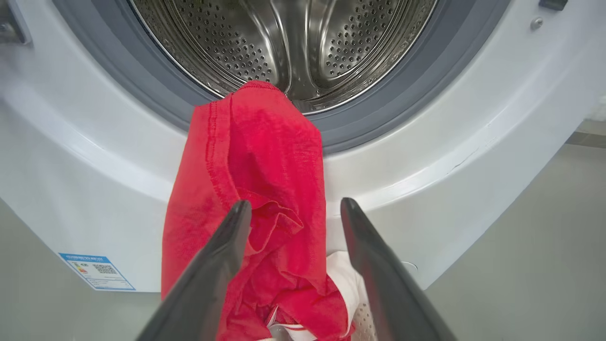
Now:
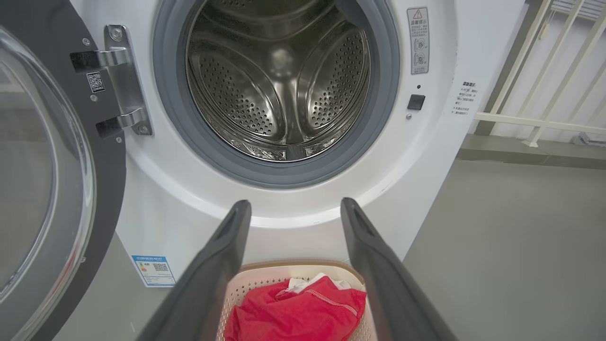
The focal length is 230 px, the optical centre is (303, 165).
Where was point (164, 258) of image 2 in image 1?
[105, 259]
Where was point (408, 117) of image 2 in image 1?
[535, 25]
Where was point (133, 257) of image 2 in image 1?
[62, 256]
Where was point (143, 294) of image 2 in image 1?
[91, 299]
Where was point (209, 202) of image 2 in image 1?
[155, 180]
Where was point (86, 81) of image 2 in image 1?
out of view
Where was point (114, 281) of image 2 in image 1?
[61, 277]
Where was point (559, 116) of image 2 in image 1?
out of view
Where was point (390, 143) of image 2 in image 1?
[487, 80]
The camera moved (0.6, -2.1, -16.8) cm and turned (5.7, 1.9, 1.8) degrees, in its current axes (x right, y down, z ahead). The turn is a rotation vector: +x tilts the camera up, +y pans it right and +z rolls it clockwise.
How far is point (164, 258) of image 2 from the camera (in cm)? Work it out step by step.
In image 1: (105, 259)
Lens distortion: too large to triangulate
Depth ~ 43.4 cm
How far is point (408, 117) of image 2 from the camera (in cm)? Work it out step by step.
In image 1: (535, 25)
Lens distortion: too large to triangulate
Depth ~ 34.1 cm
